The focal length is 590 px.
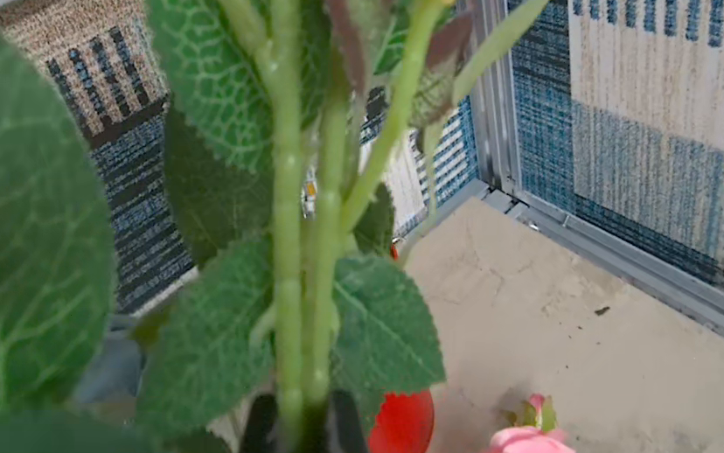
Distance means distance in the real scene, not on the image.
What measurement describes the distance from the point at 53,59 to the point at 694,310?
524 mm

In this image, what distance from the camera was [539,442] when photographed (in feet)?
1.174

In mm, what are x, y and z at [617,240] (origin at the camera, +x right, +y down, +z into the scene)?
(249, 6, 624)

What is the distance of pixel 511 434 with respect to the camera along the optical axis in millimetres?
364

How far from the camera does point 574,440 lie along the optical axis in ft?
1.511

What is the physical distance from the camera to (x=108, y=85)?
1.232 feet

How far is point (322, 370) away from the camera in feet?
0.304

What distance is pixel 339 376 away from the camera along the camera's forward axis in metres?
0.105

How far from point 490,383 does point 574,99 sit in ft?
0.829

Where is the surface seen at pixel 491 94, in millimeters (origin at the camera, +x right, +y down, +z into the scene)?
(133, -133, 615)

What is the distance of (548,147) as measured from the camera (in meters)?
0.625

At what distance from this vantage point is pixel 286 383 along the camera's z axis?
0.092m

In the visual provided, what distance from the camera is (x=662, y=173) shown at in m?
0.542

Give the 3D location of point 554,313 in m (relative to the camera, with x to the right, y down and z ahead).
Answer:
(0.156, 0.061, 0.530)
